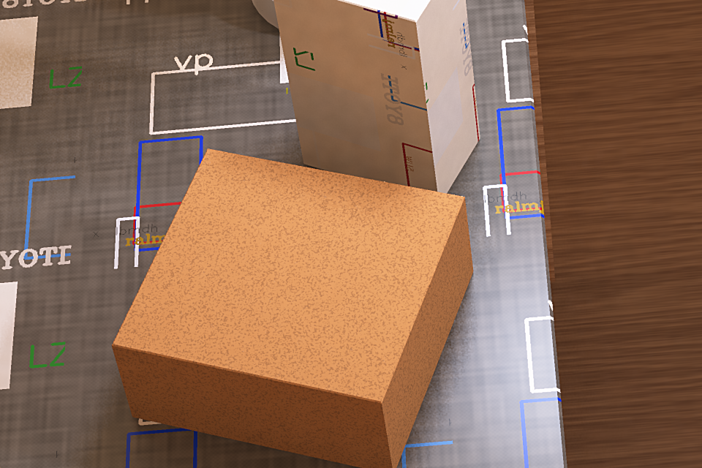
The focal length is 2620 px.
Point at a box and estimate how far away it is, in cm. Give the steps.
Location: (296, 309)
Edge pixels: (147, 273), (446, 339)
Apparent span = sqrt((446 - 147)**2 + (339 - 273)**2) = 306 px
Actual span ~ 18.7 cm
Distance from the camera = focal length * actual span / apparent span = 2620 * 18.7 / 306 = 160.1 cm
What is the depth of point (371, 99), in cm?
163.4
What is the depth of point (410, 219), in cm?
158.4
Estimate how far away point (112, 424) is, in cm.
160.2
